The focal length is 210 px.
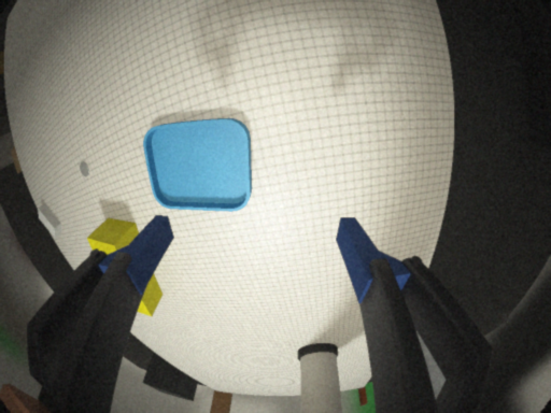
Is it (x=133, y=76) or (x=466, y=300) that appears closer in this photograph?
(x=133, y=76)

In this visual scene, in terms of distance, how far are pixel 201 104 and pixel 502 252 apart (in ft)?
7.871

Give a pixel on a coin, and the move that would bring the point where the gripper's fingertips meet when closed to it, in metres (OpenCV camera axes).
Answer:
(84, 169), offset (-0.246, -0.060, 0.100)

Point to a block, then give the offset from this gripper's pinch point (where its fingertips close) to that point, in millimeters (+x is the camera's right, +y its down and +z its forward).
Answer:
[50, 219], offset (-421, 15, 136)

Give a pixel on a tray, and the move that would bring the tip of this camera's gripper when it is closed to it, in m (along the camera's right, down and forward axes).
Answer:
(200, 165), offset (-0.061, -0.050, 0.094)

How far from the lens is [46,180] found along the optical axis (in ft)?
0.677

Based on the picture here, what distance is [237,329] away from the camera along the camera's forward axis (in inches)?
13.42

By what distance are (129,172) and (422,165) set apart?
12.70 inches

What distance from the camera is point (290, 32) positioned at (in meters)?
0.131

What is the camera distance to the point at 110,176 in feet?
0.660

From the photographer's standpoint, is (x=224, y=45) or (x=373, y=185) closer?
(x=224, y=45)

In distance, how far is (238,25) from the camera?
0.128m

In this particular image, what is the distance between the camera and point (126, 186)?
0.207 meters

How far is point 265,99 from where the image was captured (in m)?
0.161

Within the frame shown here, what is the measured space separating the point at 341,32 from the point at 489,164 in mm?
1354

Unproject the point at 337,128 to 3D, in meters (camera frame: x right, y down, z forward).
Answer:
(0.054, -0.069, 0.170)

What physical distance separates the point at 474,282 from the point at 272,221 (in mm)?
2258

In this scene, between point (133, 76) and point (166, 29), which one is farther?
point (133, 76)

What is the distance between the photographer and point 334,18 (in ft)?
0.396

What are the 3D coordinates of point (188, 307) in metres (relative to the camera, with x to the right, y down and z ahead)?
(-0.152, 0.176, 0.315)
